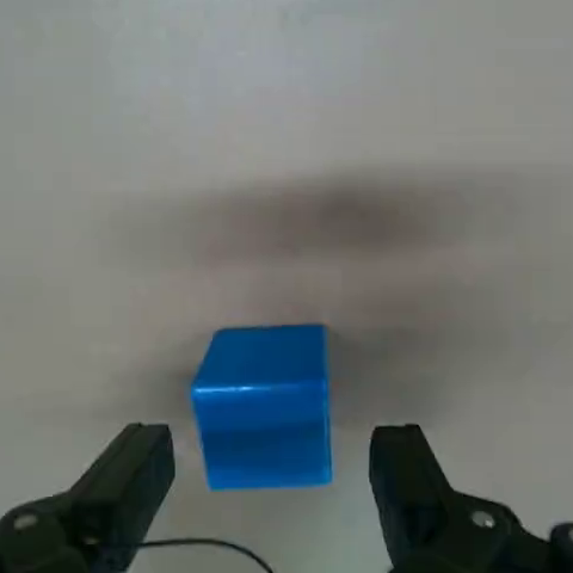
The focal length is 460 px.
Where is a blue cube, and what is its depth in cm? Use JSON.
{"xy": [259, 387], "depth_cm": 16.3}
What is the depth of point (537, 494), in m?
0.24
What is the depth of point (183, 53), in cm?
16.9
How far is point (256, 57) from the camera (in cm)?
17.0
